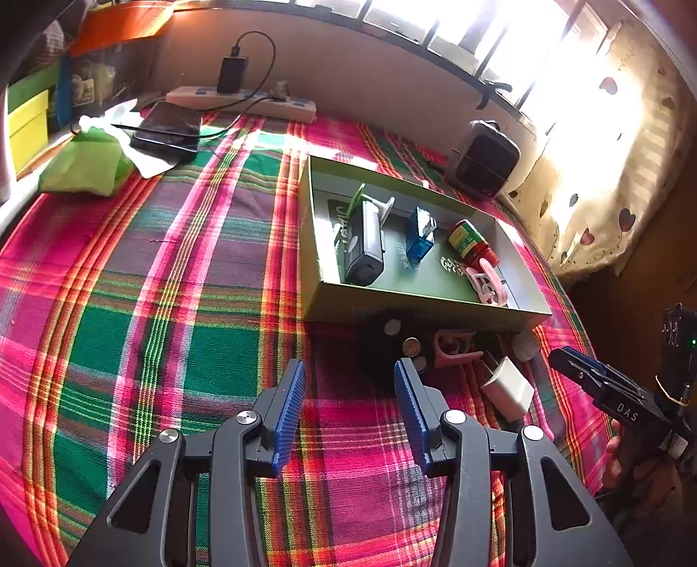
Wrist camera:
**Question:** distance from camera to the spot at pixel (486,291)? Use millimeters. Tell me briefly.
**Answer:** The spot at pixel (486,291) is at a depth of 231 millimeters.

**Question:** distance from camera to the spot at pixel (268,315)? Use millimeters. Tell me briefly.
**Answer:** The spot at pixel (268,315) is at a depth of 148 millimeters.

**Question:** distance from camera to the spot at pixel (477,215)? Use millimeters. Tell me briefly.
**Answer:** The spot at pixel (477,215) is at a depth of 291 millimeters.

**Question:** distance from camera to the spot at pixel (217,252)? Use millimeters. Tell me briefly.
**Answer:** The spot at pixel (217,252) is at a depth of 161 millimeters.

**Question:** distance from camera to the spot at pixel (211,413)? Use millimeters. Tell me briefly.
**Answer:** The spot at pixel (211,413) is at a depth of 106 millimeters.

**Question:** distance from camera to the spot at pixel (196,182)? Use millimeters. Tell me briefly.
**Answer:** The spot at pixel (196,182) is at a depth of 194 millimeters.

